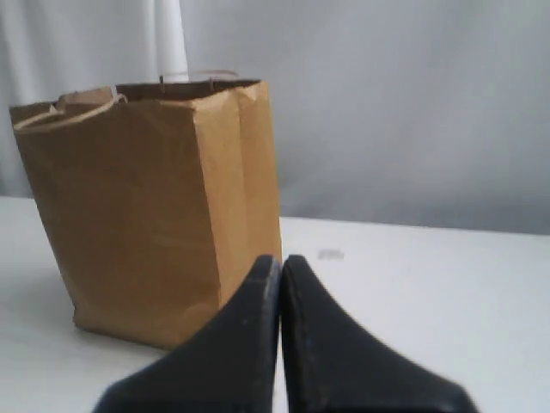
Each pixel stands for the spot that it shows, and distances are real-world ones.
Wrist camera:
dist pixel (x=351, y=31) to pixel (x=104, y=181):
0.515 m
distance from camera to pixel (x=351, y=31):
0.736 m
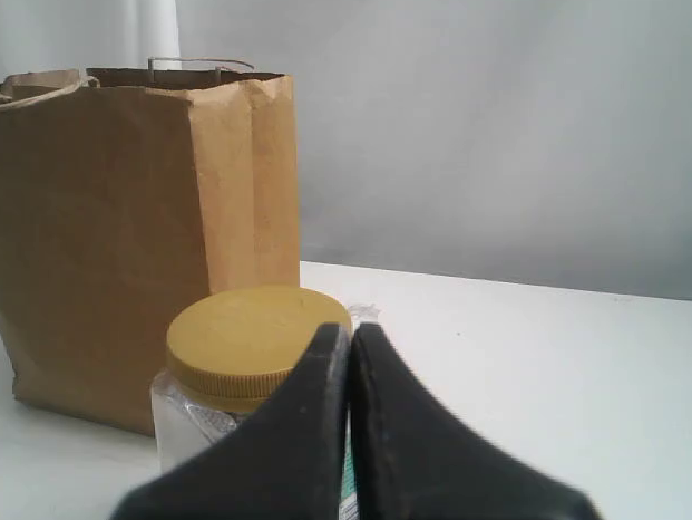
dist pixel (x=487, y=98) to pixel (x=454, y=196):
0.145 m
distance from camera to pixel (x=381, y=63):
0.758 m
